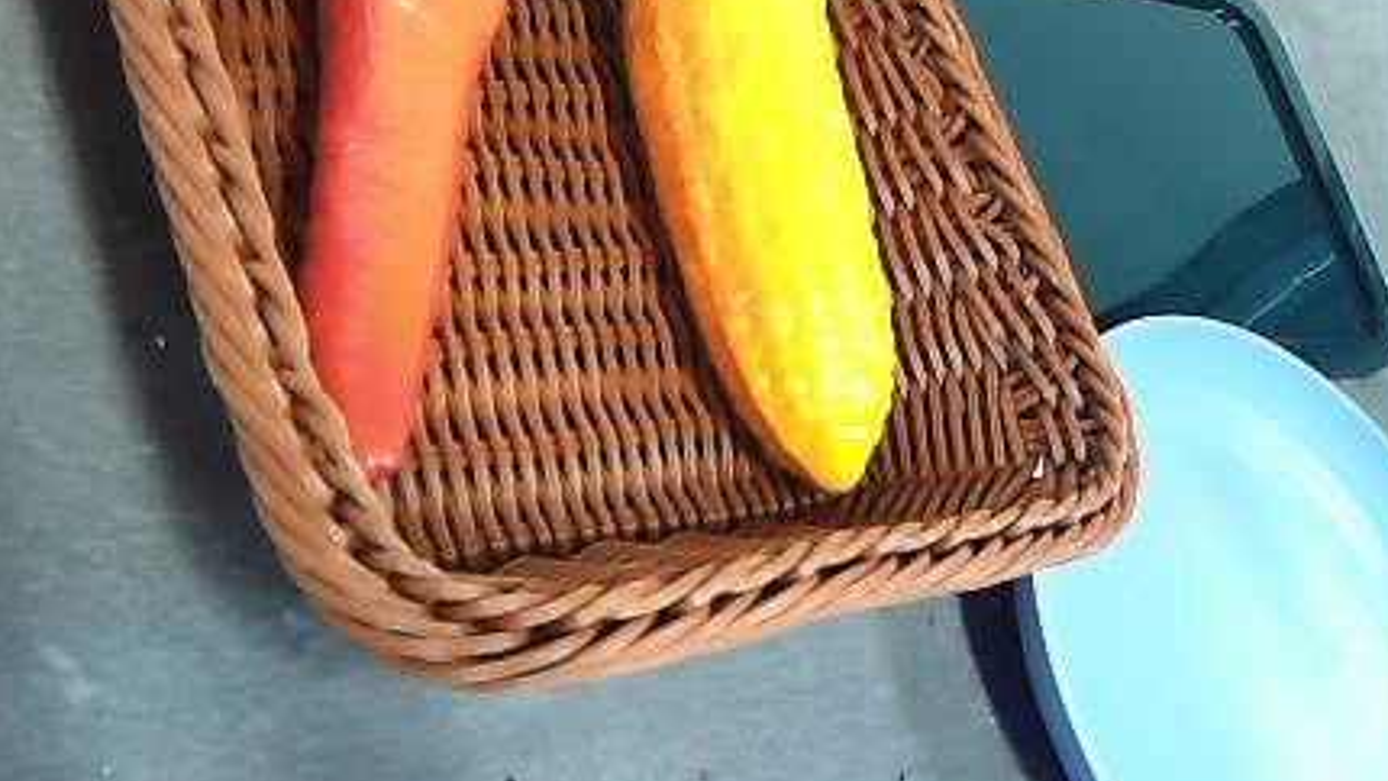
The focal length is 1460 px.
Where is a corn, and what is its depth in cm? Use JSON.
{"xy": [731, 40], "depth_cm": 32.1}
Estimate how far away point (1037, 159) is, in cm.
46.3
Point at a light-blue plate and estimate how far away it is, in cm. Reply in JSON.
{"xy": [1283, 666], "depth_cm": 43.3}
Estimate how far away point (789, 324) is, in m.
0.311
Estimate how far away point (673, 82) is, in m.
0.324
